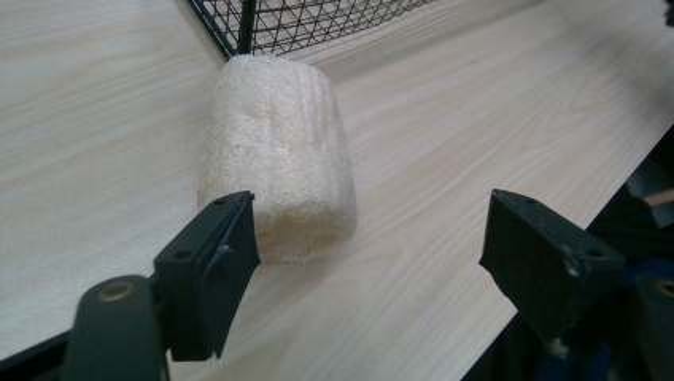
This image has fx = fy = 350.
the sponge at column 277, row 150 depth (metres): 0.127
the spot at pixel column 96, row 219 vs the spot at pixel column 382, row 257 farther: spot at pixel column 382, row 257
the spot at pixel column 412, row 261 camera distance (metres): 0.195
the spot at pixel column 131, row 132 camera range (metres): 0.172
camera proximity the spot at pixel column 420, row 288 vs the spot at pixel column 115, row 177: spot at pixel column 115, row 177
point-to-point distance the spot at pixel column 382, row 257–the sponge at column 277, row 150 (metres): 0.094
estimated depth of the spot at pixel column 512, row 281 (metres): 0.087
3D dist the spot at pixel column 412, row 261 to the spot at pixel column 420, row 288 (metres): 0.015
